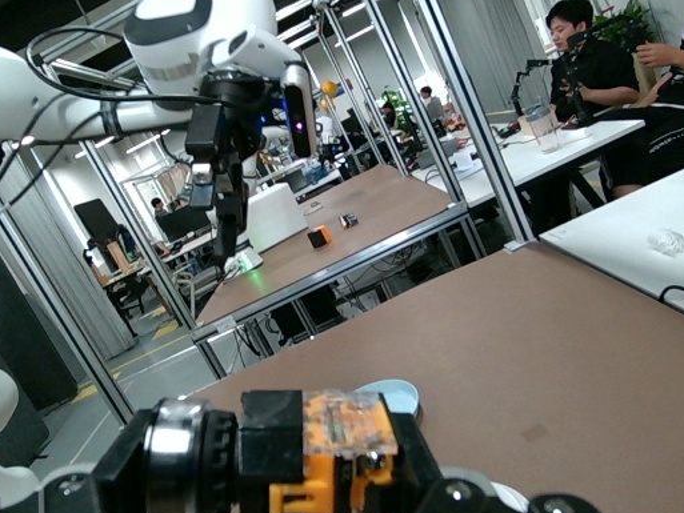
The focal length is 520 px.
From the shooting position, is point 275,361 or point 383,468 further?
point 275,361

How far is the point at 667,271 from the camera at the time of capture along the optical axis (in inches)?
36.17

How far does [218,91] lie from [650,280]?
794 mm

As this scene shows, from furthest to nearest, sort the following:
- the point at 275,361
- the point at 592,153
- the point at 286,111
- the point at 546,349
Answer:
the point at 592,153
the point at 275,361
the point at 546,349
the point at 286,111

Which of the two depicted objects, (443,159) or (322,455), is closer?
(322,455)

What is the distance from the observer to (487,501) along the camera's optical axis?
111mm

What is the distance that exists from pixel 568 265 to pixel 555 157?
1.062m

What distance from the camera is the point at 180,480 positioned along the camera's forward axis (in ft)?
0.410

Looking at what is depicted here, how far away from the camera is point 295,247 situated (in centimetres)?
264.4

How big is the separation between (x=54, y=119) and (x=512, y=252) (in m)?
1.071

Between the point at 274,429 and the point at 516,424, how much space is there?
67.7 cm

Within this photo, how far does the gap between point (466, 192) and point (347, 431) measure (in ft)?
6.807

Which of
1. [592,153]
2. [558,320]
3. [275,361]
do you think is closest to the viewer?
[558,320]

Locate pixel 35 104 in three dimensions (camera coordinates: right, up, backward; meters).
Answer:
(-0.341, 0.169, -0.549)

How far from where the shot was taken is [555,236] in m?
1.287

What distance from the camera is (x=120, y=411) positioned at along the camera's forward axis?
1276mm

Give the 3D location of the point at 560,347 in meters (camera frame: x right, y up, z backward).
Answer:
(0.352, -0.147, -0.854)

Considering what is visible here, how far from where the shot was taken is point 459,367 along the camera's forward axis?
93.0 centimetres

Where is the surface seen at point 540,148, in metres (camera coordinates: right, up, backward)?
(0.841, 0.460, -2.225)

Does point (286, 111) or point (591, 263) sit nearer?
point (286, 111)

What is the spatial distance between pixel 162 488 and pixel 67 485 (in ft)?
0.077

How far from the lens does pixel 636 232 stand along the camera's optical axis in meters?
1.106

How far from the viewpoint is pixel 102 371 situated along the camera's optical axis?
1.268 meters
